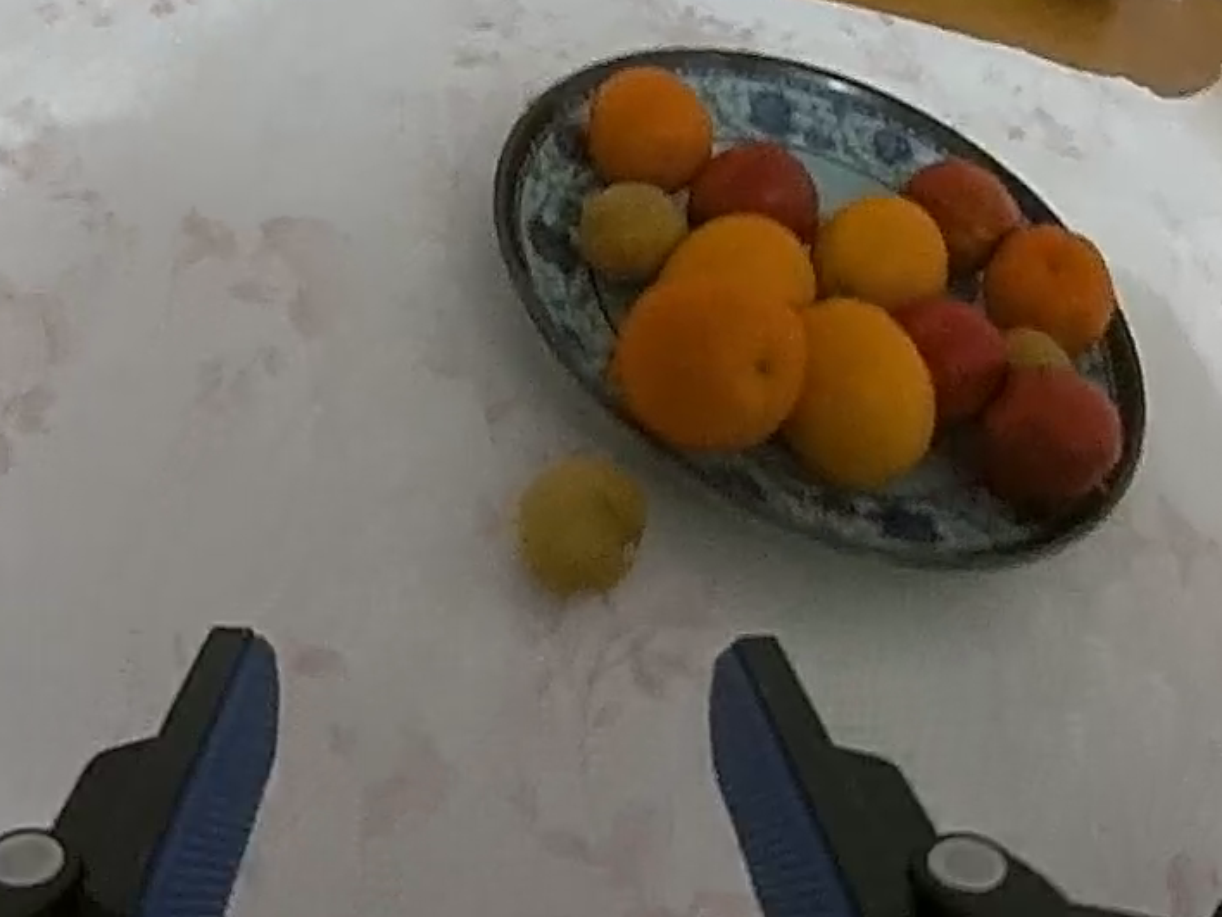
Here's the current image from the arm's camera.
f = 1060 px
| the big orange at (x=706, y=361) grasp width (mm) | 35 |
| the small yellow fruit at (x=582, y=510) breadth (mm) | 23 |
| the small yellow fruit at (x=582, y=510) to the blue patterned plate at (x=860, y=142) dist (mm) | 178 |
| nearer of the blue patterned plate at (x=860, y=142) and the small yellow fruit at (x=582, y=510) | small yellow fruit |
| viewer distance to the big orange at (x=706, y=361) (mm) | 187 |
